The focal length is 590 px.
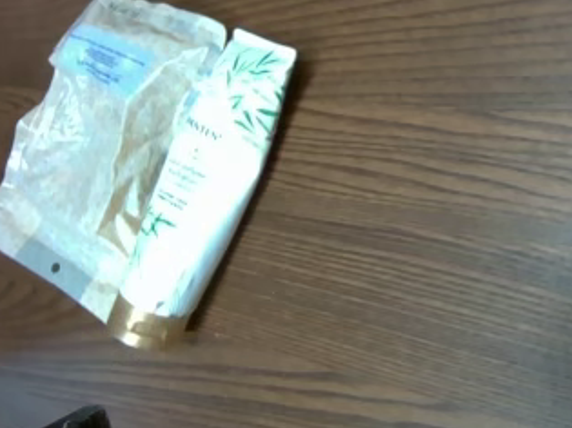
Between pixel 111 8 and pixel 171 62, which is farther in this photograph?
pixel 111 8

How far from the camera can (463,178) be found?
0.316 metres

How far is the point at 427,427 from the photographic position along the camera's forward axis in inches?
12.79

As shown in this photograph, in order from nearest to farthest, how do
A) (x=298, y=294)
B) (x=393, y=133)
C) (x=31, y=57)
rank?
(x=393, y=133), (x=298, y=294), (x=31, y=57)

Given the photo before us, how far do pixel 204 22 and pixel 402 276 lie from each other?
0.718 feet

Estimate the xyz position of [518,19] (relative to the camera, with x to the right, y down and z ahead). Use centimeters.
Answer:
(12.4, -10.5, 30.1)

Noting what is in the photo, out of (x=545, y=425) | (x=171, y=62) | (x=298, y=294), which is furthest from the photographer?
(x=171, y=62)

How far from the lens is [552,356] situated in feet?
0.935

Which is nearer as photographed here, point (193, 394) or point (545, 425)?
point (545, 425)

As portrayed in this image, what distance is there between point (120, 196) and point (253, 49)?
0.138 metres

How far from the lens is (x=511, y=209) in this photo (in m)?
0.300

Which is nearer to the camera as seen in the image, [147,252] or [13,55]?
[147,252]

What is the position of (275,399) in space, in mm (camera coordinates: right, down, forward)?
(-6, 121, 388)

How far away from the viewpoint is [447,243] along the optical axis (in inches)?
12.64

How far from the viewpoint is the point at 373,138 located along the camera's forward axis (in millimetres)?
350

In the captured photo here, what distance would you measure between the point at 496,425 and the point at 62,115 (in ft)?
1.193

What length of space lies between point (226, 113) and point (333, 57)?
7.6 centimetres

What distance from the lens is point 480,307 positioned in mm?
309

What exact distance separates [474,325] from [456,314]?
0.039 feet

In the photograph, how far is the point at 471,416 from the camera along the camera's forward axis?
1.017 ft

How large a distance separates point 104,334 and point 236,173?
0.193m

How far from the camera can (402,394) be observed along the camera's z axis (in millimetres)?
335

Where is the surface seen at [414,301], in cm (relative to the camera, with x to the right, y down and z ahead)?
(7.5, 5.1, 33.2)
